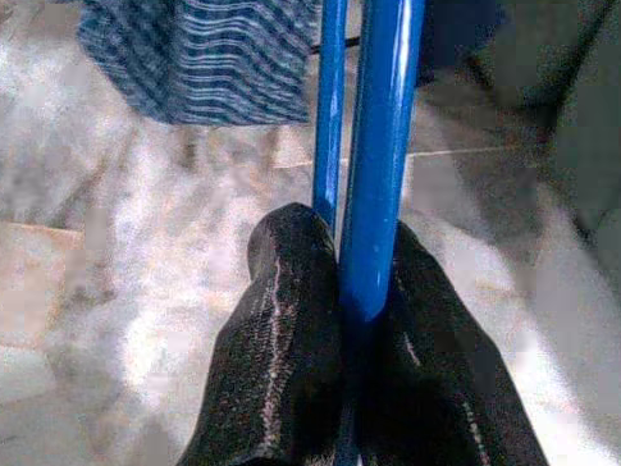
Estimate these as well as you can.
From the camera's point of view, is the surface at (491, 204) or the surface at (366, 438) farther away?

surface at (491, 204)

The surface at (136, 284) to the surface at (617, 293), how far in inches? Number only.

29.5

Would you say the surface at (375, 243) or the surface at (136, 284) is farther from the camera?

surface at (136, 284)

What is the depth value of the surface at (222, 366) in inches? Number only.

2.4

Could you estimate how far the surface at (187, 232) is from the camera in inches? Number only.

34.1

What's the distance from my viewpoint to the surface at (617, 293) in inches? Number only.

31.9

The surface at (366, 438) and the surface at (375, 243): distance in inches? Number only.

1.0

